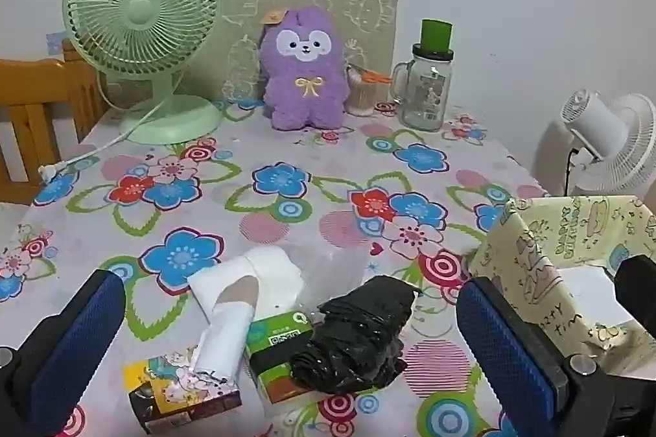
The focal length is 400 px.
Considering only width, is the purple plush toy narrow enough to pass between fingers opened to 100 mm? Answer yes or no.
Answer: no
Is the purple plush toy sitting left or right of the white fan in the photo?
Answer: left
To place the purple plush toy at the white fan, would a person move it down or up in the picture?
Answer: down
